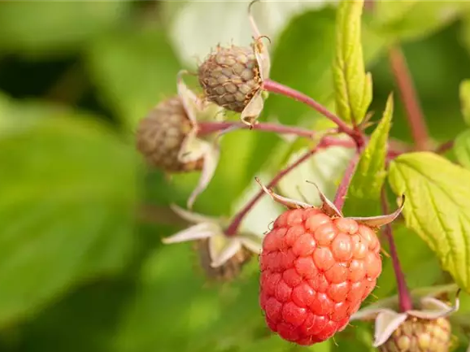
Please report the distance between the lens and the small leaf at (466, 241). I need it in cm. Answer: About 16.3 centimeters
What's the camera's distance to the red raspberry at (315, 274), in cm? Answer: About 15.2 centimeters
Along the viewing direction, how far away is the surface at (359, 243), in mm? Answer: About 153 millimeters
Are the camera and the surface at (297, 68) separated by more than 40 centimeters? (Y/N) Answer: N
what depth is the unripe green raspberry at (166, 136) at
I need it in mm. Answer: About 179 millimeters
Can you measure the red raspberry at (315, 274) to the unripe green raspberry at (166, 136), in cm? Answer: About 4.1 centimeters
